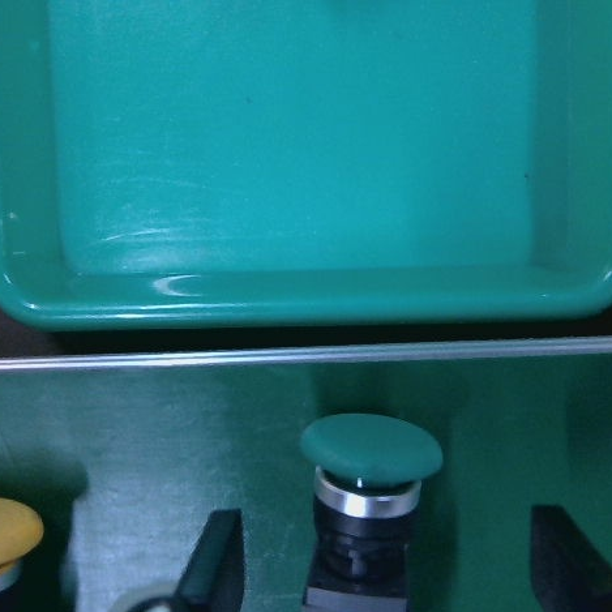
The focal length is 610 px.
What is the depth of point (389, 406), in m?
0.185
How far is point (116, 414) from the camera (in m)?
0.192
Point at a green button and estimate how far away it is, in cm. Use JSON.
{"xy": [376, 450], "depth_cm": 17.8}
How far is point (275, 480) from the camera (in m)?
0.190
